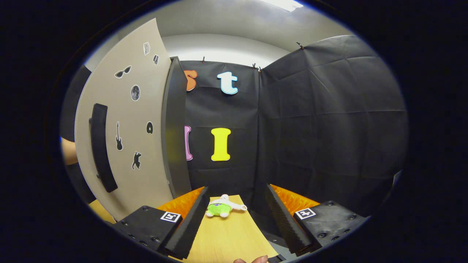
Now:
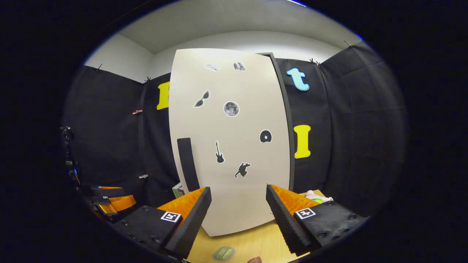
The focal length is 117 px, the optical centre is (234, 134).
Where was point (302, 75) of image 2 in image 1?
[234, 79]
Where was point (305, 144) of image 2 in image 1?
[224, 147]
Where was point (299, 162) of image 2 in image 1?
[217, 165]
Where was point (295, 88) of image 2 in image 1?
[220, 92]
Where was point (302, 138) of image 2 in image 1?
[221, 141]
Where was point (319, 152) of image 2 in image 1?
[240, 157]
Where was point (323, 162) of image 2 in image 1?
[248, 167]
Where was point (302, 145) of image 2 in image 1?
[220, 148]
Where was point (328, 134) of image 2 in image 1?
[253, 140]
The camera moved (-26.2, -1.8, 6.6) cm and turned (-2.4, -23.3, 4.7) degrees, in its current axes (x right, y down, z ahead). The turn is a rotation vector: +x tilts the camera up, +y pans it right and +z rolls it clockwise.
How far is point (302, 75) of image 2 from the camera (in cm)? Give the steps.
Same point in image 1: (234, 79)
Lens distortion: too large to triangulate
Depth ~ 74.7 cm
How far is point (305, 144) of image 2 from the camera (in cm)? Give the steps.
Same point in image 1: (224, 147)
Lens distortion: too large to triangulate
Depth ~ 78.6 cm
